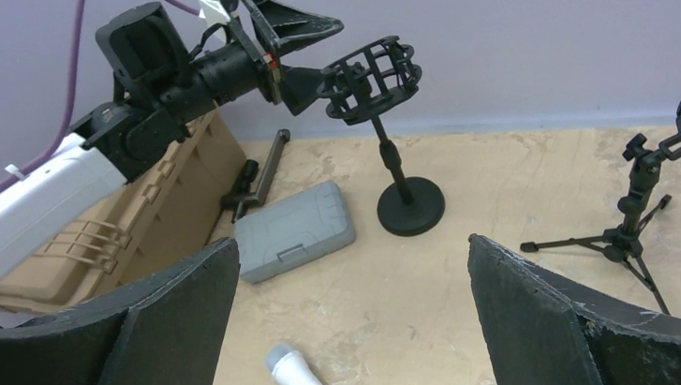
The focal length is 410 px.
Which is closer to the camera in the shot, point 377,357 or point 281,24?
point 281,24

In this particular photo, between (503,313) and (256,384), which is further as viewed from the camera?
(256,384)

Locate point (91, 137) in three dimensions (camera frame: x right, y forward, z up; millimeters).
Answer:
(-237, 392, 52)

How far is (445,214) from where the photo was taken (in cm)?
62.8

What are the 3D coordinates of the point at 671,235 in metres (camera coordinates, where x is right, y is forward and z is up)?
(0.413, 0.489, -0.054)

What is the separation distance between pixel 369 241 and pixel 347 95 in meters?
0.292

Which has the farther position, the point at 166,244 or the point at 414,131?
the point at 414,131

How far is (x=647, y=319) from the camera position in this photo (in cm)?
7.4

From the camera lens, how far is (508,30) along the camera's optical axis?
57.9 centimetres

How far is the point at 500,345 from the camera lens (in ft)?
0.378

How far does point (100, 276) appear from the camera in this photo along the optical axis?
54.4cm

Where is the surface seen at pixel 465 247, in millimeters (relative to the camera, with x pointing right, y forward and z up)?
(180, 581, -80)

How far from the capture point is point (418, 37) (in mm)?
630

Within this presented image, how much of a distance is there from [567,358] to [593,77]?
0.649 metres

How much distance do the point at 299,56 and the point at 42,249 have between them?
1.615 ft

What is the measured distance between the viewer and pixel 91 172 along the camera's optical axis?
38.8cm

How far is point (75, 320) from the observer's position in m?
0.073

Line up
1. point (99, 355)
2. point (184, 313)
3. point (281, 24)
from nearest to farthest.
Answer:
point (99, 355) < point (184, 313) < point (281, 24)

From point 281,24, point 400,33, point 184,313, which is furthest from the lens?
point 400,33

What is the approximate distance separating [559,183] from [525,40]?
0.214 meters

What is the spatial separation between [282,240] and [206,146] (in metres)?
0.244

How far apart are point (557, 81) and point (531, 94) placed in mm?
45

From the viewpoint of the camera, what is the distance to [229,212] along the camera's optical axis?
0.804m
